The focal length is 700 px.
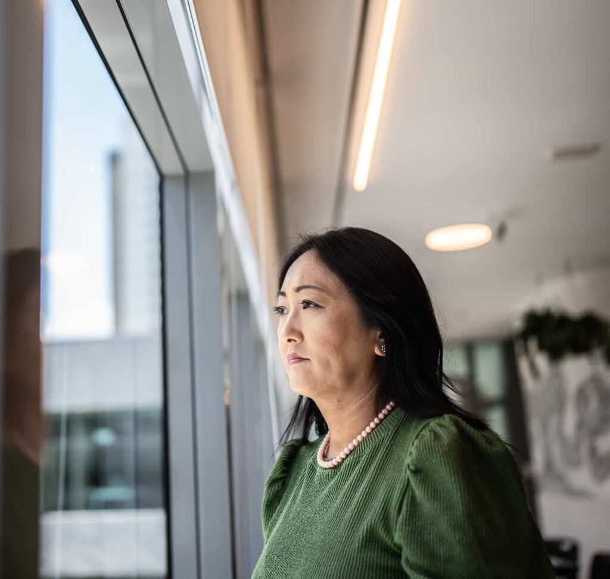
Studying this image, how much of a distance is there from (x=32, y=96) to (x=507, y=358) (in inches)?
445

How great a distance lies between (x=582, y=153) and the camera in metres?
4.02

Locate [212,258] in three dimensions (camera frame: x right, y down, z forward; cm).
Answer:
(-24, -8, 181)

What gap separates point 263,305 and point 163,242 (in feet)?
5.31

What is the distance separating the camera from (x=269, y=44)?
278cm

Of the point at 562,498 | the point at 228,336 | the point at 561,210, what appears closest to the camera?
the point at 228,336

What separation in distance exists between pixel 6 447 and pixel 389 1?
192 centimetres

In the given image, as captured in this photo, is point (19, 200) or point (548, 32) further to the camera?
point (548, 32)

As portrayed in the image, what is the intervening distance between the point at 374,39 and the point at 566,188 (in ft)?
8.16

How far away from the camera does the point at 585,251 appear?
6.21 metres

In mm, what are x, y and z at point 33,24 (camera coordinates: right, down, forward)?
(-219, -214, 562)

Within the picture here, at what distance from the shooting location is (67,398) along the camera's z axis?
97 cm

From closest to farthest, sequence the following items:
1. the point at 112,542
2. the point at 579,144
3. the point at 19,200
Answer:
the point at 19,200, the point at 112,542, the point at 579,144

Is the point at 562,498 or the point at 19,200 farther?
the point at 562,498

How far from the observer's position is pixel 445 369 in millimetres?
1494

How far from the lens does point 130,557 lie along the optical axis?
1274mm

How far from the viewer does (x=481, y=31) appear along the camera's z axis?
8.95 ft

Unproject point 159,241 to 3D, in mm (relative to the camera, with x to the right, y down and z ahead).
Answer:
(-376, -123, 1798)

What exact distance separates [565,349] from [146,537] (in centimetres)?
558

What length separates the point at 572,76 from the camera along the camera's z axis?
3164mm

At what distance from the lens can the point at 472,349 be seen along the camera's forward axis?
1134 centimetres

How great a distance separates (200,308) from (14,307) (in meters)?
1.30

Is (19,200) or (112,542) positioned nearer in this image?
(19,200)
